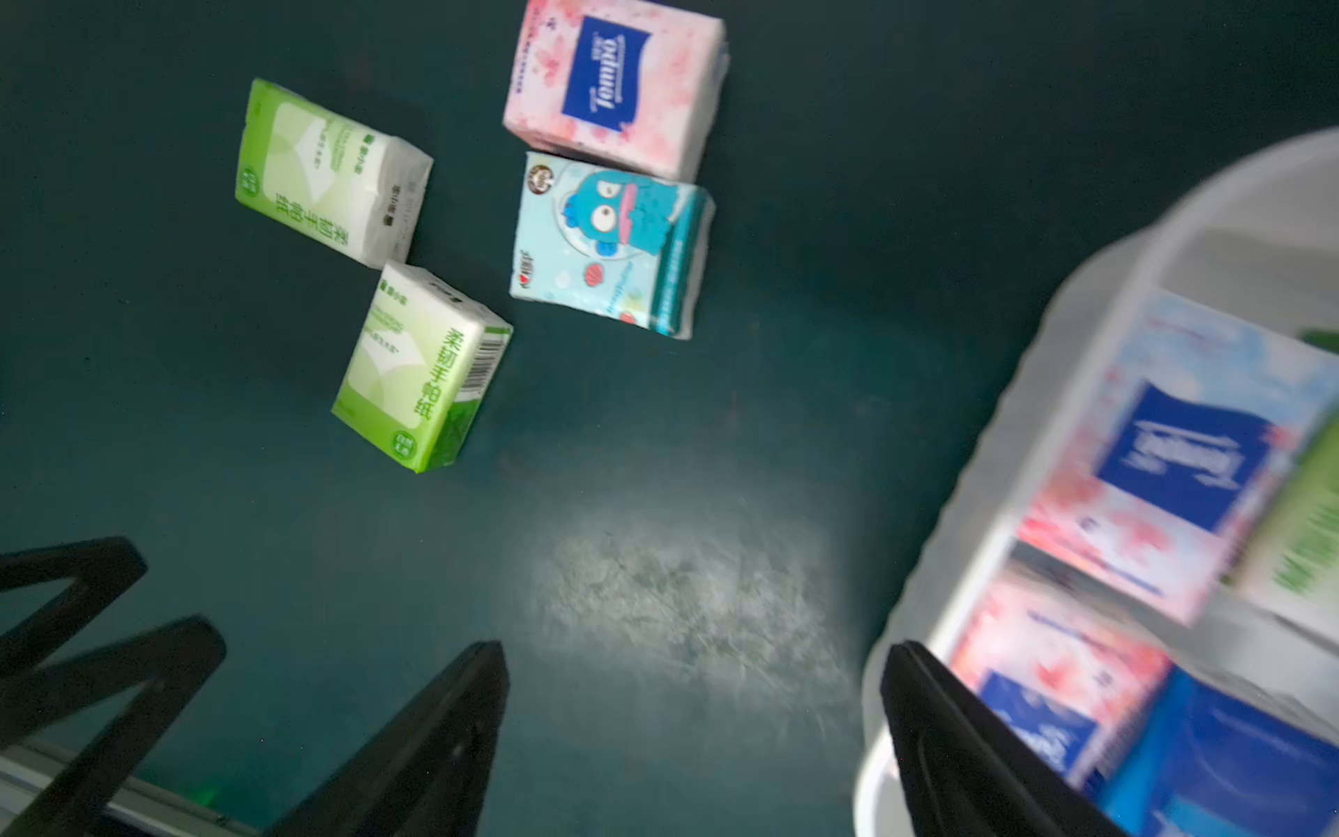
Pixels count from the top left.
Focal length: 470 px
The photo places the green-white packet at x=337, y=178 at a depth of 20.5 centimeters.
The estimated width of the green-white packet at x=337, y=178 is 5.1 centimeters.
